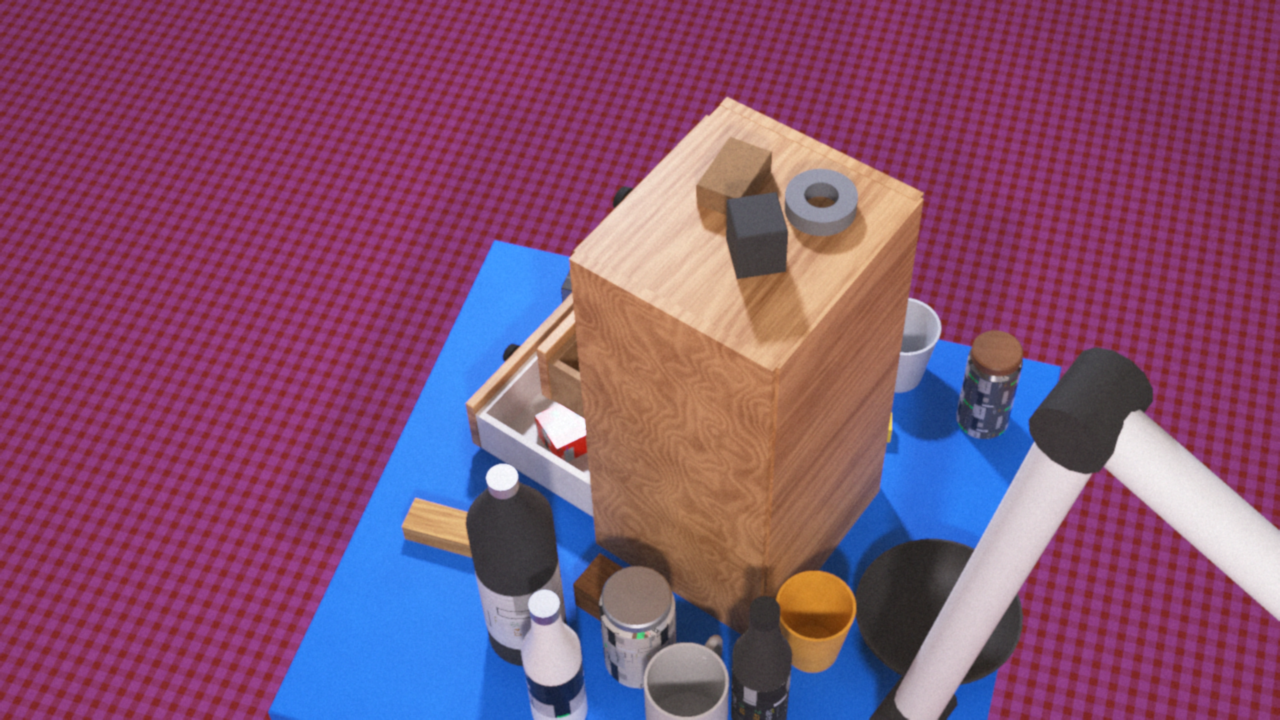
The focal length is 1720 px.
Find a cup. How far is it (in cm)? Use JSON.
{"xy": [815, 618], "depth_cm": 189.4}
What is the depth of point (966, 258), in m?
3.304
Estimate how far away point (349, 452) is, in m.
3.074
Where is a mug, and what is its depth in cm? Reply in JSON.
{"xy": [687, 683], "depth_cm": 184.2}
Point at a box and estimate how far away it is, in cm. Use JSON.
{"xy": [733, 174], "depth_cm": 159.9}
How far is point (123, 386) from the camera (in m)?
3.177
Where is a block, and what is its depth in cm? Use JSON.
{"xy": [756, 235], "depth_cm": 151.4}
